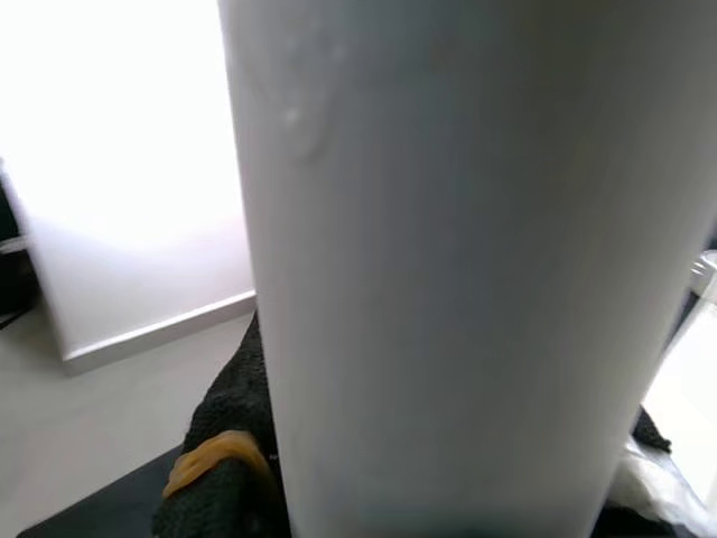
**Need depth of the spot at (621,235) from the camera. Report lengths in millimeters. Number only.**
45

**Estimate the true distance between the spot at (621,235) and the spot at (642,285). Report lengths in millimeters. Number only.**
8

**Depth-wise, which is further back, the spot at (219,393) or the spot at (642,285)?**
spot at (219,393)

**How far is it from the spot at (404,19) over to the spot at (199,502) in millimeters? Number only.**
64

